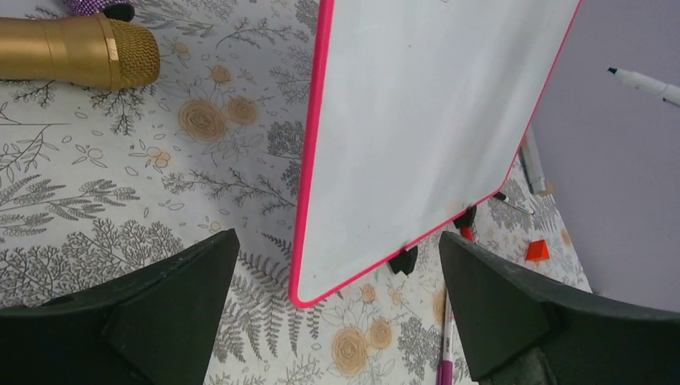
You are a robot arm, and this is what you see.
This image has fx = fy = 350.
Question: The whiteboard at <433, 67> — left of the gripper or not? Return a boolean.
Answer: false

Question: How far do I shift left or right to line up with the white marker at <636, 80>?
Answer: right 19.3 cm

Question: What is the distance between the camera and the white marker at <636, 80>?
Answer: 22.2 cm

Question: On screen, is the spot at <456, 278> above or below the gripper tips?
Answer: below

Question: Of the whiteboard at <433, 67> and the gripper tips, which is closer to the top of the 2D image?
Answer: the whiteboard at <433, 67>

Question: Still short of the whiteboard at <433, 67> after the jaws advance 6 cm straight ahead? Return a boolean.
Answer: true

